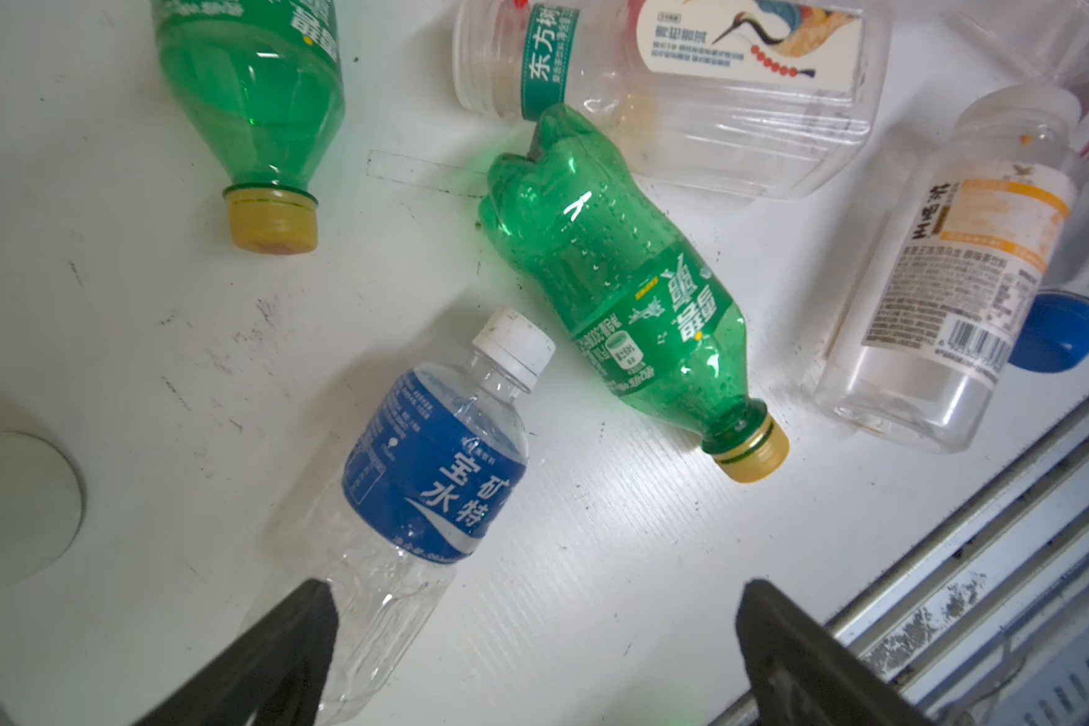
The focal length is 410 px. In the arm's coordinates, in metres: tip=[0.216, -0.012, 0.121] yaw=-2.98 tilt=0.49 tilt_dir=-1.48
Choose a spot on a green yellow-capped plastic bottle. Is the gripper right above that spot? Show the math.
Green yellow-capped plastic bottle: pixel (249, 55)
Spot straight below the gripper: (525, 486)
Error right in the picture ≈ -0.097 m
Error up in the picture ≈ 0.155 m
Picture right, in the arm's axes = (cos(yaw), sin(yaw)) = (cos(-2.98), sin(-2.98)) = (-0.987, -0.161)
Picture up, in the arm's axes = (-sin(yaw), cos(yaw)) = (0.161, -0.987)
Move = error right × picture right + error up × picture up = -0.097 × (-0.987, -0.161) + 0.155 × (0.161, -0.987) = (0.121, -0.137) m
New position = tip + move = (0.216, -0.012) + (0.121, -0.137) = (0.337, -0.149) m
Length of the move = √(0.121² + (-0.137)²) = 0.183 m
Lined up (within 0.02 m)? 0.183 ≥ 0.02, so no
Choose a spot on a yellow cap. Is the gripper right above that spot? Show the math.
Yellow cap: pixel (274, 218)
Spot straight below the gripper: (525, 486)
Error right in the picture ≈ -0.096 m
Error up in the picture ≈ 0.107 m
Picture right, in the arm's axes = (cos(yaw), sin(yaw)) = (cos(-2.98), sin(-2.98)) = (-0.987, -0.161)
Picture up, in the arm's axes = (-sin(yaw), cos(yaw)) = (0.161, -0.987)
Move = error right × picture right + error up × picture up = -0.096 × (-0.987, -0.161) + 0.107 × (0.161, -0.987) = (0.112, -0.090) m
New position = tip + move = (0.216, -0.012) + (0.112, -0.090) = (0.328, -0.102) m
Length of the move = √(0.112² + (-0.090)²) = 0.144 m
Lined up (within 0.02 m)? 0.144 ≥ 0.02, so no
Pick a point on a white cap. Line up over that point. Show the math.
White cap: pixel (513, 341)
Spot straight below the gripper: (525, 486)
Error right in the picture ≈ -0.006 m
Error up in the picture ≈ 0.064 m
Picture right, in the arm's axes = (cos(yaw), sin(yaw)) = (cos(-2.98), sin(-2.98)) = (-0.987, -0.161)
Picture up, in the arm's axes = (-sin(yaw), cos(yaw)) = (0.161, -0.987)
Move = error right × picture right + error up × picture up = -0.006 × (-0.987, -0.161) + 0.064 × (0.161, -0.987) = (0.016, -0.062) m
New position = tip + move = (0.216, -0.012) + (0.016, -0.062) = (0.232, -0.074) m
Length of the move = √(0.016² + (-0.062)²) = 0.064 m
Lined up before moving (within 0.02 m)? 0.064 ≥ 0.02, so no
